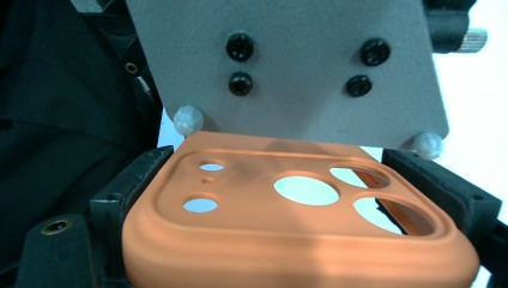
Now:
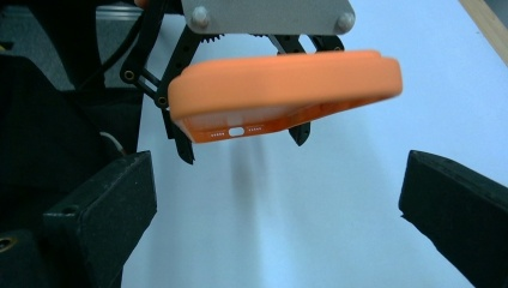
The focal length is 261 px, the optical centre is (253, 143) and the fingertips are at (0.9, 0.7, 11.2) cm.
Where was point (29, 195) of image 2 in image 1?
[56, 134]
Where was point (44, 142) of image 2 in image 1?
[69, 80]
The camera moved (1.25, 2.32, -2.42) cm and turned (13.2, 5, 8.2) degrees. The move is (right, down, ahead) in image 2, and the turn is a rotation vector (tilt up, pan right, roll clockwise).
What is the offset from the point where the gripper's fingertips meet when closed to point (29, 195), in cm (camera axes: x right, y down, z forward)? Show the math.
Match in image 1: (56, 134)
Lens distortion: small
Without the rotation = (56, 134) rotated by (-13.2, -5, -8.2) degrees = (15, 230)
Shift in y = 230 - 195 = 35 px
Pixels from centre = 230 - 143 = 87 px
Depth = (focal length · move down - pixels from centre · move ahead) / shift = (261 · 2.32 - 87 · (-2.42)) / 35 = (605.52 - (-210.54)) / 35 = 816.06 / 35 = 23.3 cm
Right of the camera ≈ -20.2 cm
Down from the camera ≈ 4.6 cm
Offset = (right, down, depth) - fingertips = (-20.2, 4.6, 23.3) - (0.9, 0.7, 11.2) = (-21.1, 3.9, 12.1) cm
Between the fingers? no
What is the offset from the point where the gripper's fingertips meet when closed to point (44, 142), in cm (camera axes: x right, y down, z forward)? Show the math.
Match in image 1: (69, 80)
Lens distortion: small
Without the rotation = (69, 80) rotated by (-13.2, -5, -8.2) degrees = (33, 169)
Shift in y = 169 - 142 = 27 px
Pixels from centre = 169 - 143 = 26 px
Depth = (focal length · move down - pixels from centre · move ahead) / shift = (261 · 2.32 - 26 · (-2.42)) / 27 = (605.52 - (-62.92)) / 27 = 668.44 / 27 = 24.8 cm
Right of the camera = (x - centre x) · depth / focal length = (44 - 253) · 24.8 / 261 = -19.9 cm
Down from the camera = (y - centre y) · depth / focal length = (142 - 143) · 24.8 / 261 = -0.1 cm
Offset = (right, down, depth) - fingertips = (-19.9, -0.1, 24.8) - (0.9, 0.7, 11.2) = (-20.8, -0.8, 13.6) cm
Between the fingers? no
